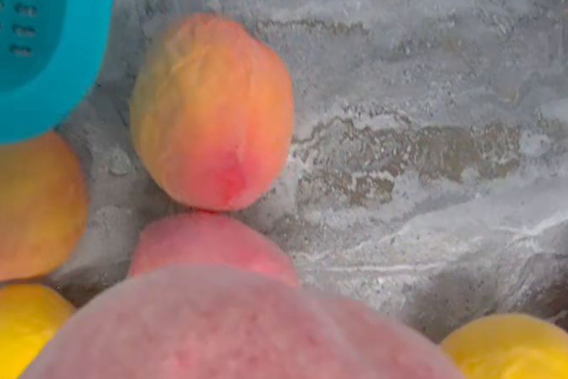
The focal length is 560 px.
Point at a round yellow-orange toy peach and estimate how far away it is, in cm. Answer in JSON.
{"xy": [214, 92], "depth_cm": 20.4}
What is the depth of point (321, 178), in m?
0.279
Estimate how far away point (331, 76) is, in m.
0.279
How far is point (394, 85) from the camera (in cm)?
28.3
